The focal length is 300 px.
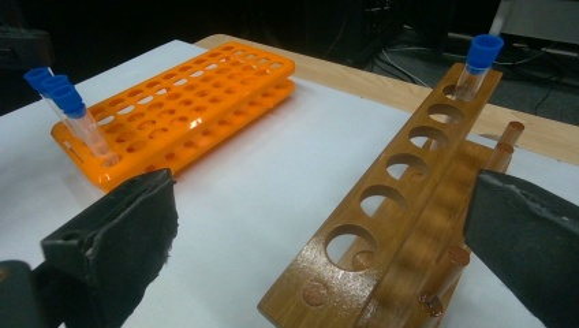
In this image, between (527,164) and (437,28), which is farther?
(437,28)

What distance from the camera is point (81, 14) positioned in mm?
925

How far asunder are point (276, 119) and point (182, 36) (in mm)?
1176

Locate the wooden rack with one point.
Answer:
(410, 170)

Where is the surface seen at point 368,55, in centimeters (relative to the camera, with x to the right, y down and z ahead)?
(44.7, -61.1, 167.5)

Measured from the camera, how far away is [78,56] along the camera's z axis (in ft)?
3.12

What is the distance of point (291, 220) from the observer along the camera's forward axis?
9.72 inches

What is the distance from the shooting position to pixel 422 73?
5.319ft

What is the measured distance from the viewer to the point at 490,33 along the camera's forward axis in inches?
51.87

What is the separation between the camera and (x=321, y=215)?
9.79 inches

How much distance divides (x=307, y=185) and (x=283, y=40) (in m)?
1.43

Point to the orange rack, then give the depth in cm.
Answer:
(191, 96), 31.3 cm

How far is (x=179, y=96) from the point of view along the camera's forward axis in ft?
1.06

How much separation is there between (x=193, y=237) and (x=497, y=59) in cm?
192.8

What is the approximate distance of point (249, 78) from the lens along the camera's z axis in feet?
1.09

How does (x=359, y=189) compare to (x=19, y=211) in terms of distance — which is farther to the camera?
(x=19, y=211)

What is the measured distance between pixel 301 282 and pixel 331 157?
186 mm

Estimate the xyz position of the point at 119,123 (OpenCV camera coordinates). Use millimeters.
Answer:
(-166, -39, 289)

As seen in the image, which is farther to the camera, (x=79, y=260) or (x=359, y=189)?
(x=359, y=189)
